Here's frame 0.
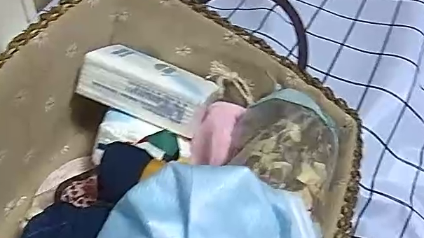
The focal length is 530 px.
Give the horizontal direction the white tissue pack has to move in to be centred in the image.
Right.

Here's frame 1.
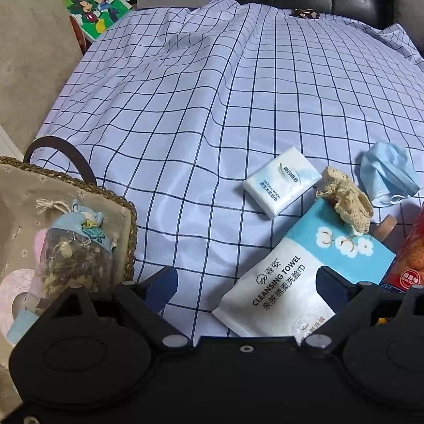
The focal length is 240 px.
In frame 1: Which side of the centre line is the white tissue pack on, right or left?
Right.

